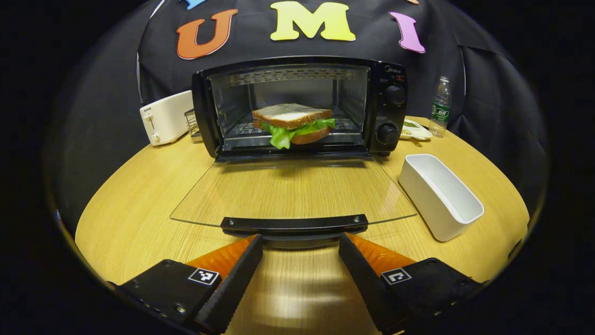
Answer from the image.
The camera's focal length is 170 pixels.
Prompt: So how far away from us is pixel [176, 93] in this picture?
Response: Somewhere near 55.1 centimeters.

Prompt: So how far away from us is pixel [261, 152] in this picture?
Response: Somewhere near 28.2 centimeters.

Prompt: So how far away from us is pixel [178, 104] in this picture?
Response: Somewhere near 42.0 centimeters.

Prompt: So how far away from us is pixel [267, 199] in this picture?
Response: Somewhere near 22.9 centimeters.

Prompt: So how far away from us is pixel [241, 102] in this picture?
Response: Somewhere near 35.2 centimeters.

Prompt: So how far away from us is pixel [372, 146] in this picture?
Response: Somewhere near 26.6 centimeters.

